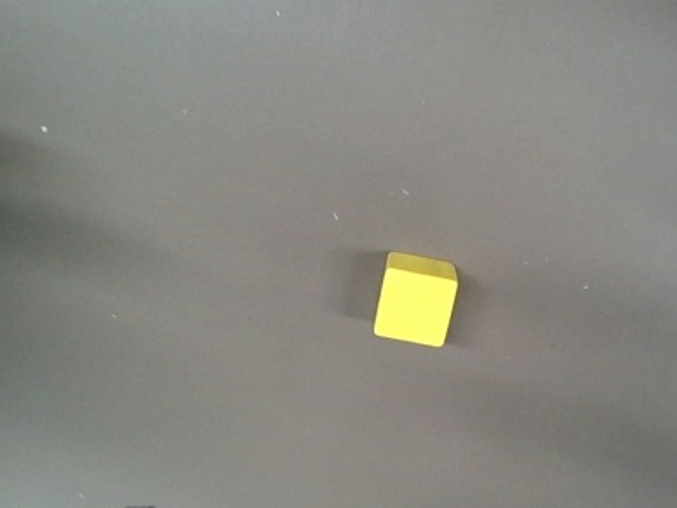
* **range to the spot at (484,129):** 470 millimeters
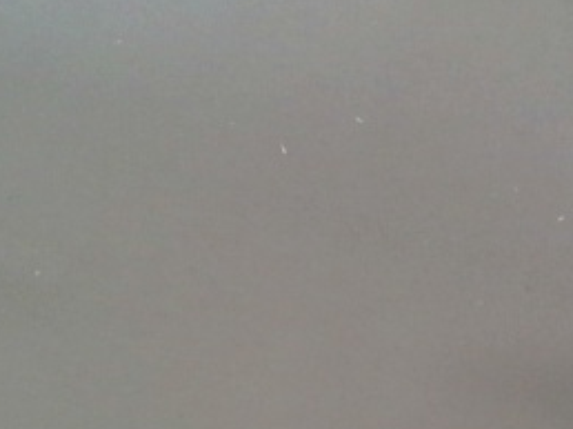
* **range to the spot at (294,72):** 579 millimeters
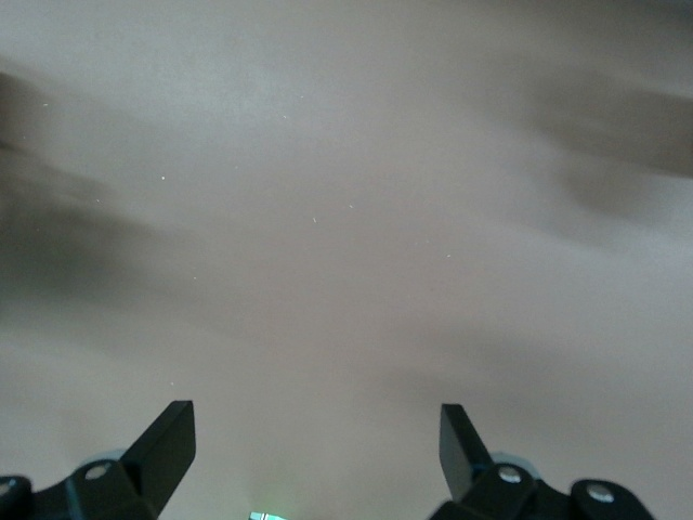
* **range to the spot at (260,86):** 559 millimeters
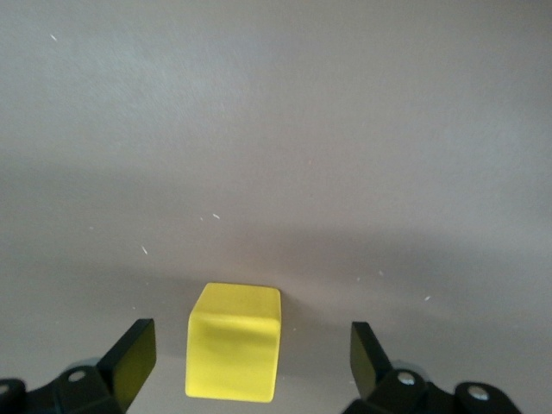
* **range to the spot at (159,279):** 227 millimeters
